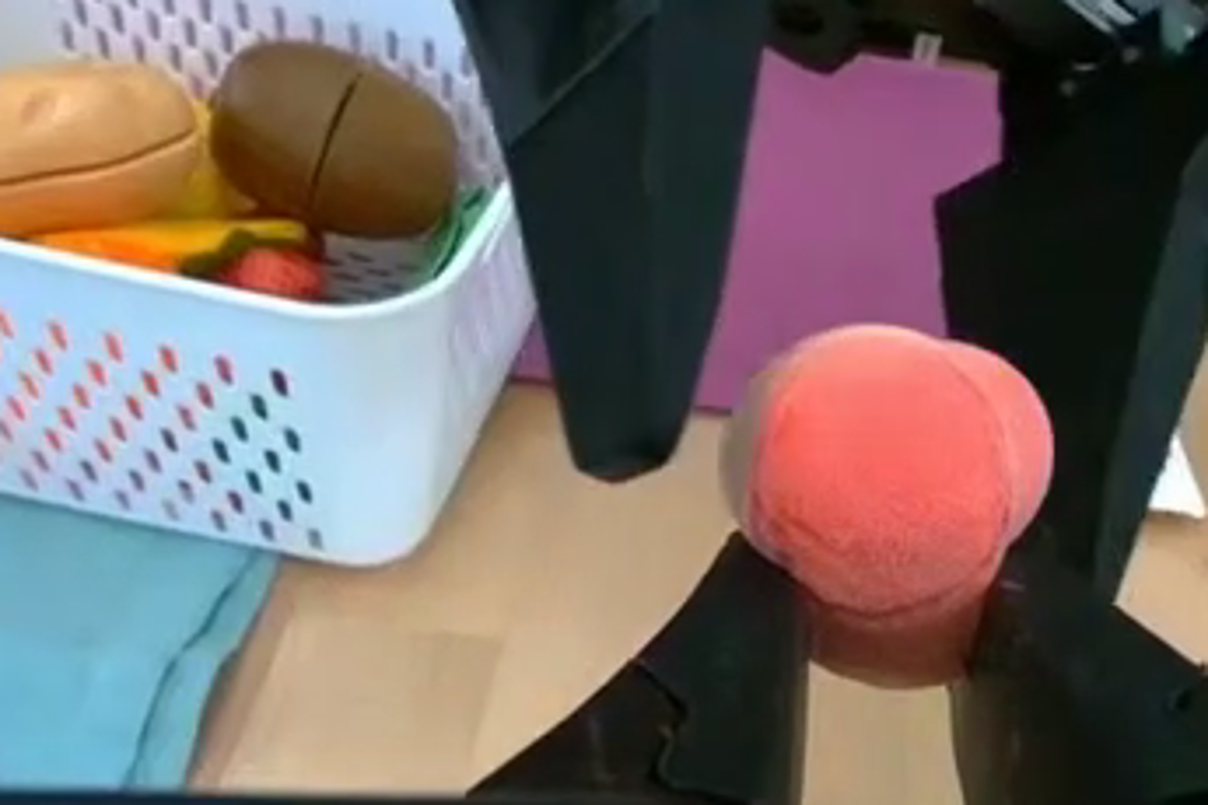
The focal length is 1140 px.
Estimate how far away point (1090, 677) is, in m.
0.073
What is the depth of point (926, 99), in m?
0.478
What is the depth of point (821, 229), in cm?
39.5
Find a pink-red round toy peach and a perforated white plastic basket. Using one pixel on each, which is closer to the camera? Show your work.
Pink-red round toy peach: at (891, 421), depth ≈ 9.2 cm
Perforated white plastic basket: at (40, 376), depth ≈ 22.3 cm
Comparison: 9.2 < 22.3
Closer: pink-red round toy peach
